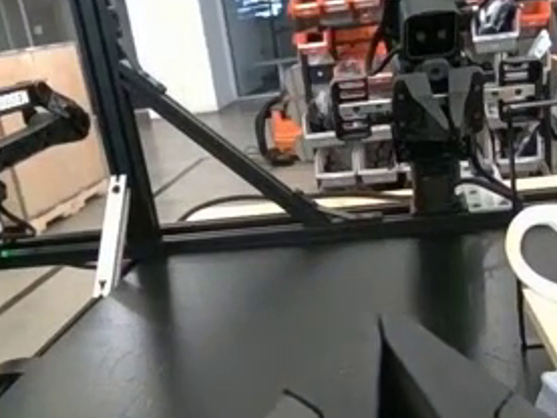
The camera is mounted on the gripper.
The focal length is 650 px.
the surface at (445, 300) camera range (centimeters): 55
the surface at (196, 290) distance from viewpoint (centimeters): 67
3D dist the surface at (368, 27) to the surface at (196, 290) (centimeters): 169
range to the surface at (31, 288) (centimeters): 308
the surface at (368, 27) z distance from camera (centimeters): 217
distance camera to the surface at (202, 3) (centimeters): 458
